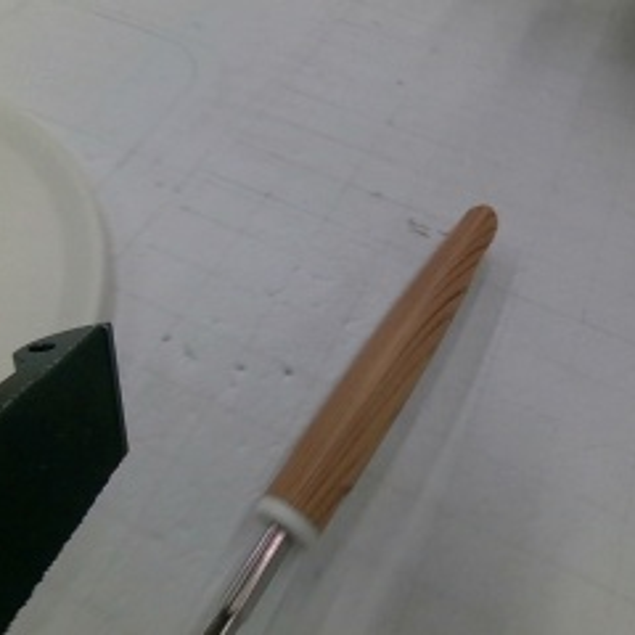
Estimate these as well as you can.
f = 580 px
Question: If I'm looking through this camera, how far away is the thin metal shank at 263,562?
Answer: 14.5 cm or so.

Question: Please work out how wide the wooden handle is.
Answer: 1.7 cm wide.

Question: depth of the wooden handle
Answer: The depth is 14.2 cm.

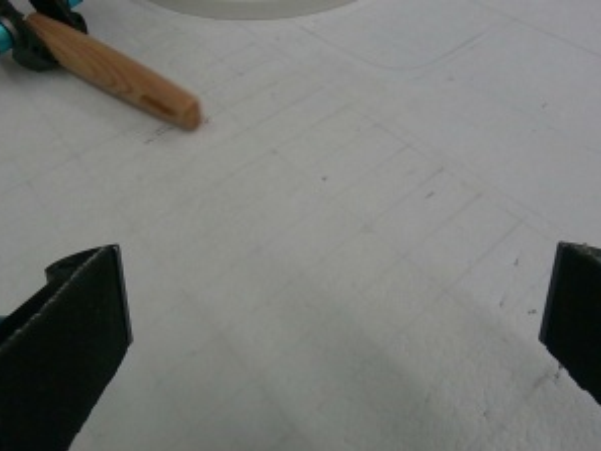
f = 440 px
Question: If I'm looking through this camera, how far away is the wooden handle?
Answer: 22.2 cm or so.

